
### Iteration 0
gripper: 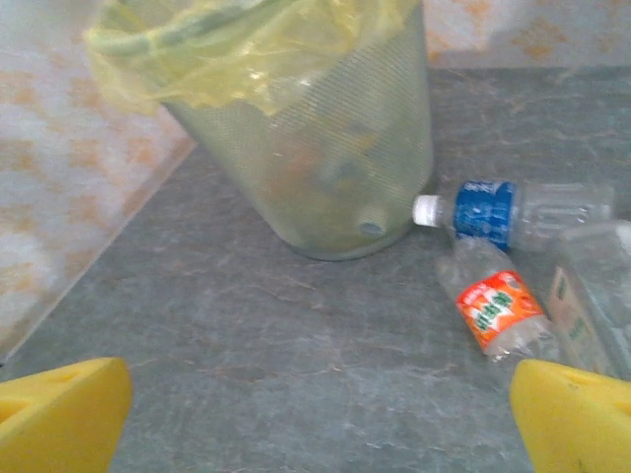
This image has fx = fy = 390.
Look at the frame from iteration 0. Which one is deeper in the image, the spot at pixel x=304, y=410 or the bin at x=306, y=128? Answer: spot at pixel x=304, y=410

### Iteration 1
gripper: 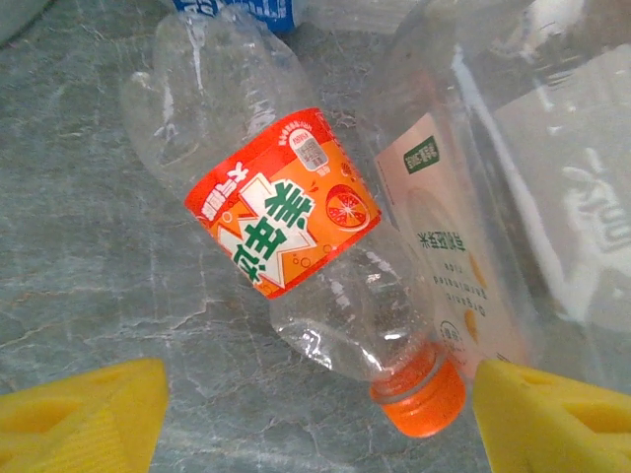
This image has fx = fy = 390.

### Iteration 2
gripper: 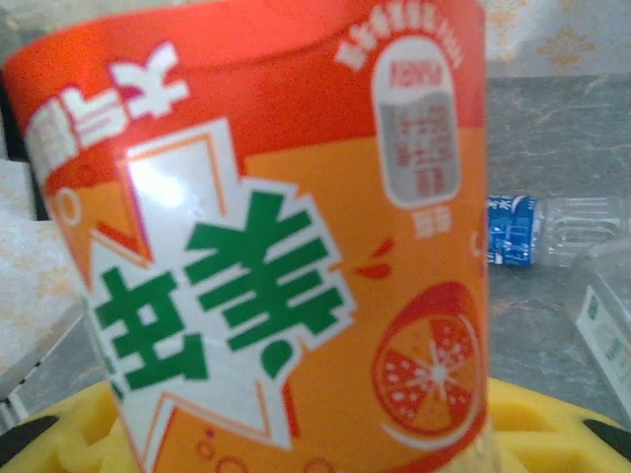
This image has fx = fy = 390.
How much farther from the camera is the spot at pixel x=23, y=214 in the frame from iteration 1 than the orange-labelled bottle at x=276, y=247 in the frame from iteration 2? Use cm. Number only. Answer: 11
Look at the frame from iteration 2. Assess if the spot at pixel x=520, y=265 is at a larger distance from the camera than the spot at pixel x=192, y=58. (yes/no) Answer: yes
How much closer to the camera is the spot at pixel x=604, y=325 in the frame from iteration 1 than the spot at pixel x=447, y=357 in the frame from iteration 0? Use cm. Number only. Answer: 24
